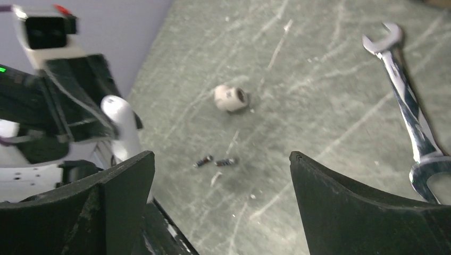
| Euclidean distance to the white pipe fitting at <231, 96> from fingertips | 25.1 cm |
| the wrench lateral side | right |
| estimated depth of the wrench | 22.7 cm |
